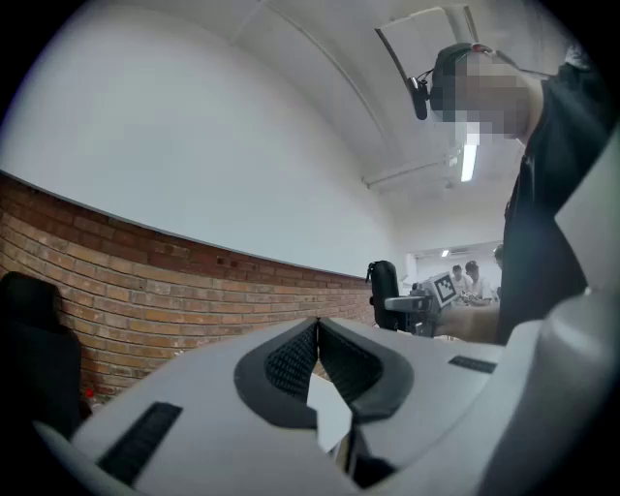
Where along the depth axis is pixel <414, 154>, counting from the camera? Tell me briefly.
5.6 feet.
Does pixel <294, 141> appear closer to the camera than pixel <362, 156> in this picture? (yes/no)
yes
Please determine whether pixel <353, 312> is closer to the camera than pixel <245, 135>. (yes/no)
no
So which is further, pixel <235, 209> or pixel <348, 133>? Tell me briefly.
Pixel <348, 133>.
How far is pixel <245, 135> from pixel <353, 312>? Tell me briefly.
It comes to 6.2 feet.
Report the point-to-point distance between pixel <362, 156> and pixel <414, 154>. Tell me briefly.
~2.6 feet
